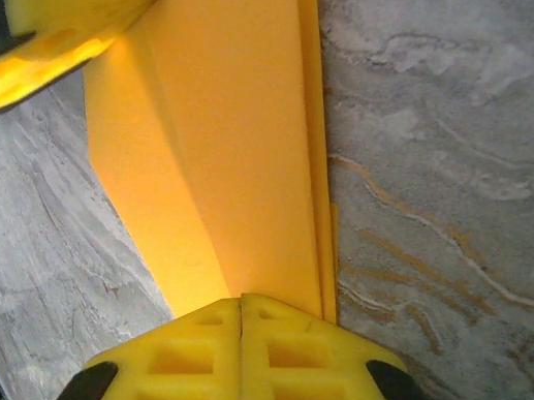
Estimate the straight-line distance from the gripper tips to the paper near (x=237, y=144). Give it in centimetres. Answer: 4.0 centimetres
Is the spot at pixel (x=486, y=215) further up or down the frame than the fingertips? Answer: up
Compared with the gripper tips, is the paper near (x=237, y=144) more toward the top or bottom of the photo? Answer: top
